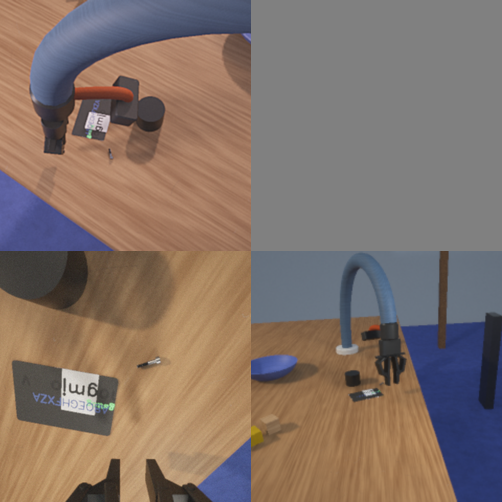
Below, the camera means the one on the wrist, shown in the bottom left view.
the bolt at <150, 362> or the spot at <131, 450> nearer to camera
bolt at <150, 362>
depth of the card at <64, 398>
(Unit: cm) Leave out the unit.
14.1
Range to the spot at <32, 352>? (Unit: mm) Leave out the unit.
136
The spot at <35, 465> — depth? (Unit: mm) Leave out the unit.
159
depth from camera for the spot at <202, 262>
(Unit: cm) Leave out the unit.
12.0
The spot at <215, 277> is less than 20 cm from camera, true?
yes
